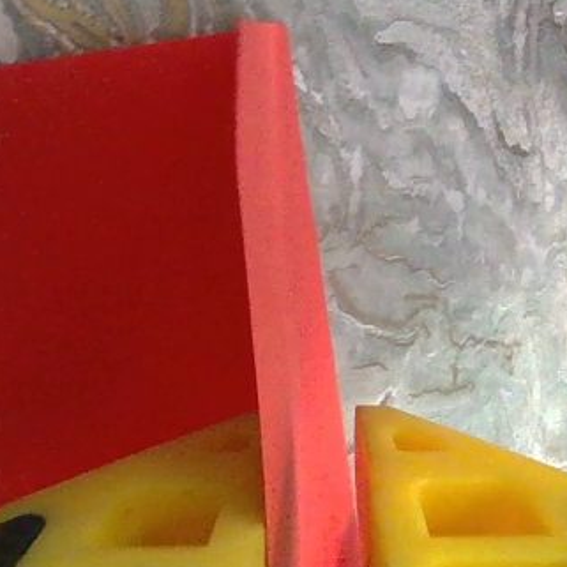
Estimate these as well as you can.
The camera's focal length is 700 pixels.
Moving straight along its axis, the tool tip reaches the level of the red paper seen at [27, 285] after 2 centimetres.
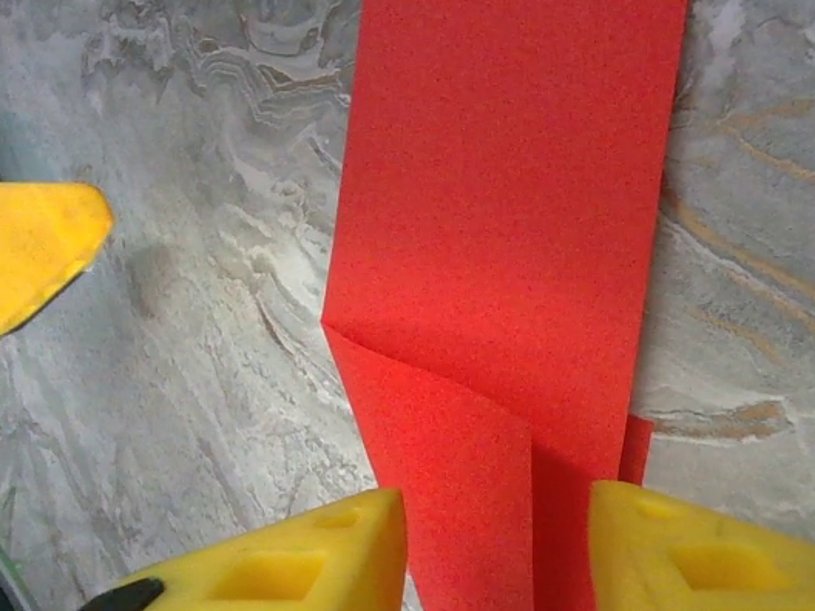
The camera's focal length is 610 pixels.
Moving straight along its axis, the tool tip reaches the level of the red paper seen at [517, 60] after 8 centimetres.
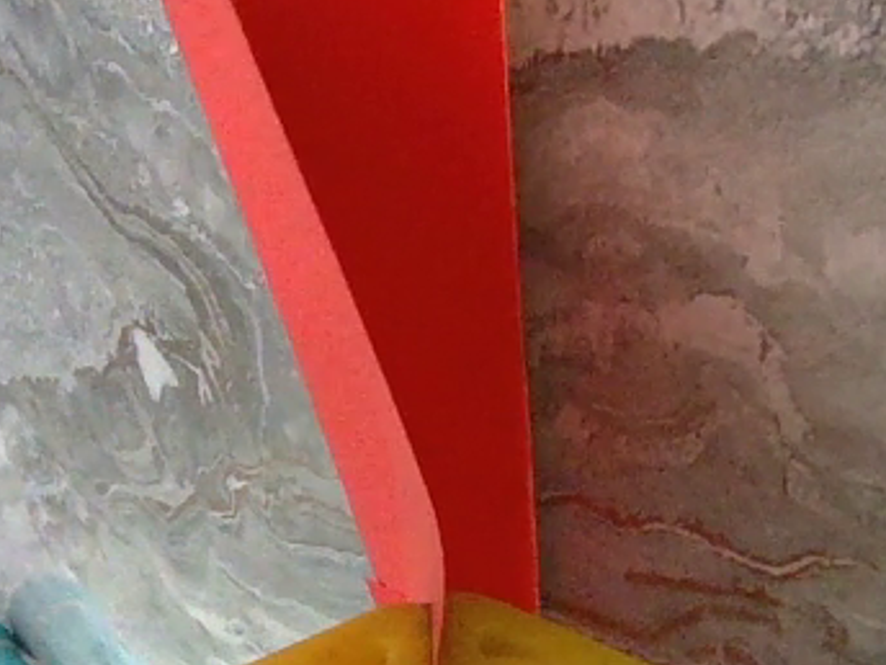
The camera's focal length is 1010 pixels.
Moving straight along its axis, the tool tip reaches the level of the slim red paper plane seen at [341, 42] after 5 centimetres.
